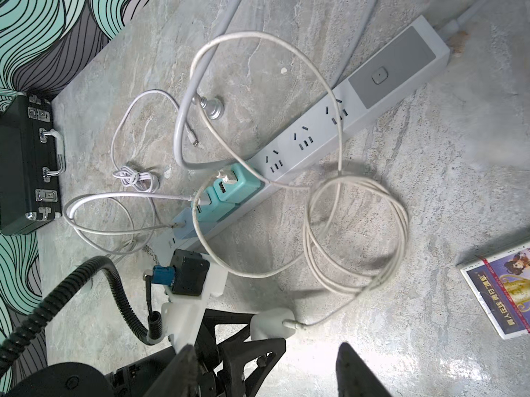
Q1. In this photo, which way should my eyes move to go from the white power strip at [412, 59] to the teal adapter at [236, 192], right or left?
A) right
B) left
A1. B

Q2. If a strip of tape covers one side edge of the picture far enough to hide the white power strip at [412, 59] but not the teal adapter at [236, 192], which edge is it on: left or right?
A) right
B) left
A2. A

